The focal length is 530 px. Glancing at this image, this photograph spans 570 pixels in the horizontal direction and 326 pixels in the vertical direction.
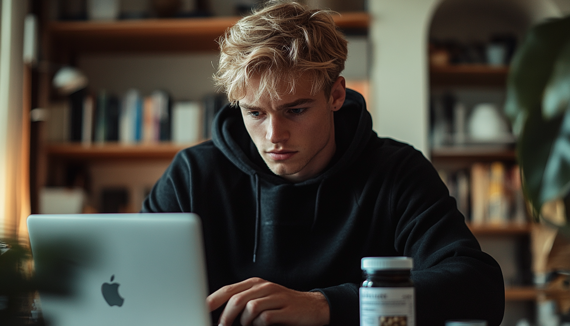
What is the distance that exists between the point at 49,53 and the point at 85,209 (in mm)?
798

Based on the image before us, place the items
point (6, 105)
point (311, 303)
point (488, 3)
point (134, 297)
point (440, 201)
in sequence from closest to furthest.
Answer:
point (134, 297)
point (311, 303)
point (440, 201)
point (6, 105)
point (488, 3)

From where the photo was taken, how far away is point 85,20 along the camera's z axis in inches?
103

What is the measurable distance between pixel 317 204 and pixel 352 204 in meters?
0.09

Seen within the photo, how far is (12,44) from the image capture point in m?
2.38

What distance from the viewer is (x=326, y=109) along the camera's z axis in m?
1.30

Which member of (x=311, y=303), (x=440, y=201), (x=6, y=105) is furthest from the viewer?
(x=6, y=105)

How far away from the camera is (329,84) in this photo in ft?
4.21

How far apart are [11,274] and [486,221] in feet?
8.37

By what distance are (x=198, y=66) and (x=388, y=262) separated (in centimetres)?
235

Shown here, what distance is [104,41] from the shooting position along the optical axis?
8.87ft

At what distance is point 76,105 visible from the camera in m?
2.61

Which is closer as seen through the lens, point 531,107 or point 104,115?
point 531,107

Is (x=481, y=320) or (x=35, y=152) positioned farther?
(x=35, y=152)

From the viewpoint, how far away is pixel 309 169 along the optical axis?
54.1 inches

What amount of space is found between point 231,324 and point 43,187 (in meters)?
2.03

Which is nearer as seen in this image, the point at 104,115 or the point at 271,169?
the point at 271,169

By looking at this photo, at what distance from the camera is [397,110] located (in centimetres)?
253

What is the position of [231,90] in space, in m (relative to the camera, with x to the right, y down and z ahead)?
(-0.13, -0.17, 1.24)

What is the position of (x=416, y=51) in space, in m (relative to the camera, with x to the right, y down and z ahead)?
(0.64, -0.54, 2.54)

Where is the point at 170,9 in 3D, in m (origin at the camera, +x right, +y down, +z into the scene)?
(-0.58, -0.77, 2.65)

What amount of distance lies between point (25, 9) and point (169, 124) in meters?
0.86

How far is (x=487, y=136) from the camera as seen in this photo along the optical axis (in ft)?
8.45
